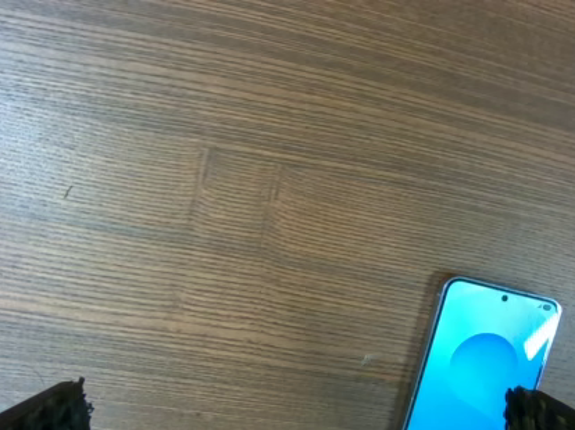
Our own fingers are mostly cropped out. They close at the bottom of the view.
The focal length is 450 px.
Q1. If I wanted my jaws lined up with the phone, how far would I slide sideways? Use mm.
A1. 104 millimetres to the right.

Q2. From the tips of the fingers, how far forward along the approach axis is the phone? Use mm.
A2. Approx. 133 millimetres.

